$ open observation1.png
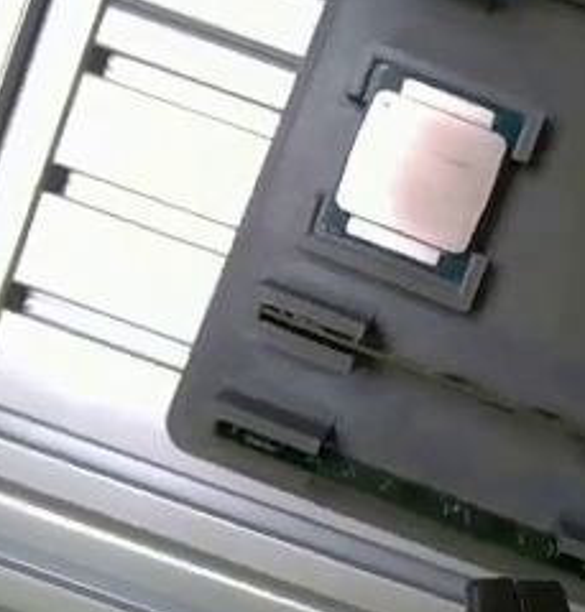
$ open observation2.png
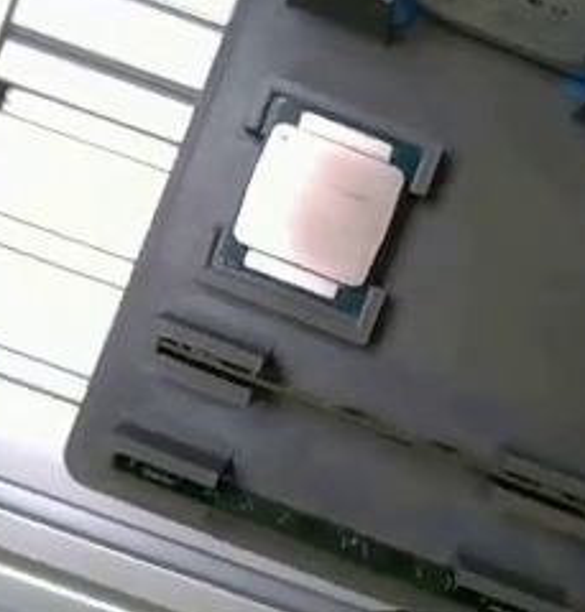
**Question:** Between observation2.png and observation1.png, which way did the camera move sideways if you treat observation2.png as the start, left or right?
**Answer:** Left.

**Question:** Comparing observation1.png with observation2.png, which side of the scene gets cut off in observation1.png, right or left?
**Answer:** Right.

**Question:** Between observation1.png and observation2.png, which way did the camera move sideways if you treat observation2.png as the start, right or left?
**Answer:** Left.

